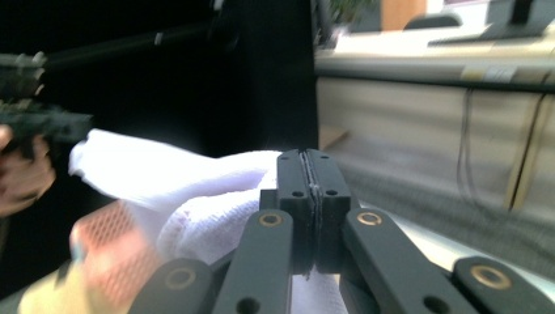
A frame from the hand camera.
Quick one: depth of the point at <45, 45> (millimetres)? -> 1057 mm
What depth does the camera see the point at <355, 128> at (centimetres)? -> 174.9 cm
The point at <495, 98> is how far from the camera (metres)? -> 1.162 m
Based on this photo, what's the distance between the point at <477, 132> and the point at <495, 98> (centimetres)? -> 17.0 cm
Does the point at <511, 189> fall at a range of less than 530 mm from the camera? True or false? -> false
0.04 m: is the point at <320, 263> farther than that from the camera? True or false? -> true
